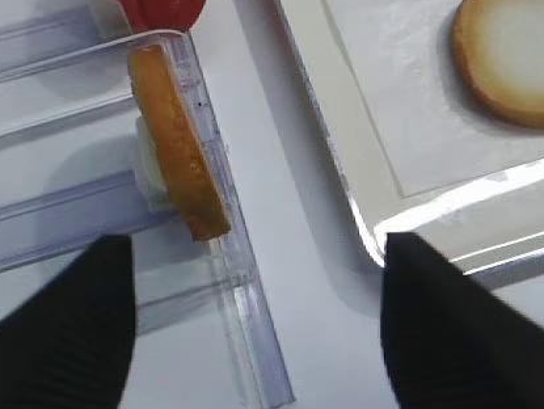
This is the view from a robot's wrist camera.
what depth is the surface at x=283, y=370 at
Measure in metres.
0.328 metres
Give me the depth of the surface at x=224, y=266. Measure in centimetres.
34.4 centimetres
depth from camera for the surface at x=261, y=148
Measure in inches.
14.3 inches
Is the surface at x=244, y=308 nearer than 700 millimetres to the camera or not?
yep
